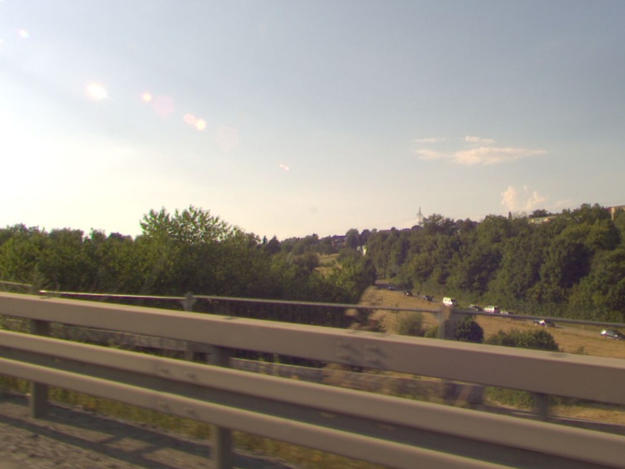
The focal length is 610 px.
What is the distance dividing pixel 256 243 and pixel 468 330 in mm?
38963

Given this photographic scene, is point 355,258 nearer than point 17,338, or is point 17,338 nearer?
point 17,338

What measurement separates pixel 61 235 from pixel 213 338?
1105 centimetres

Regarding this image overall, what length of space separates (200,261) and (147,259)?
473 cm

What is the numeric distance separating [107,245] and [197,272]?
592 cm

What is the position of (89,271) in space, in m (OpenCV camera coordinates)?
(-12.90, 2.04, 37.09)

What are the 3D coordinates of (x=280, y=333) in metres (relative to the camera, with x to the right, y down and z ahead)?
(-2.15, 6.41, 41.97)

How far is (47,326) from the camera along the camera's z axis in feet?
16.7

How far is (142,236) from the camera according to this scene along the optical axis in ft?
150

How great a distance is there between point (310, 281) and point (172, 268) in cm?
1028

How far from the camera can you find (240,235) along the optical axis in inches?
1960

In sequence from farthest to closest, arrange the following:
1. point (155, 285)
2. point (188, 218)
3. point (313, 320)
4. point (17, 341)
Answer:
point (188, 218) → point (313, 320) → point (155, 285) → point (17, 341)

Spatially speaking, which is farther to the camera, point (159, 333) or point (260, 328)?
point (260, 328)

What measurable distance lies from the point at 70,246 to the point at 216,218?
11807 millimetres

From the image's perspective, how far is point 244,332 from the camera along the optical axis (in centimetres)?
4041

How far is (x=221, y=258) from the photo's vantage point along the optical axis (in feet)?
149

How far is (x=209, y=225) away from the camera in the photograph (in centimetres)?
4707

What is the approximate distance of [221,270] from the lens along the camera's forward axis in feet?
155

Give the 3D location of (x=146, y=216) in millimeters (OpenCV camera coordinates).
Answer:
(-12288, -1347, 47114)

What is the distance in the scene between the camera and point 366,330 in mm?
42590

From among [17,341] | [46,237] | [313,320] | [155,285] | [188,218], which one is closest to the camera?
[17,341]

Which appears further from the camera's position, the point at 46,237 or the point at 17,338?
the point at 46,237

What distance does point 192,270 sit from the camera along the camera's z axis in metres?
41.8
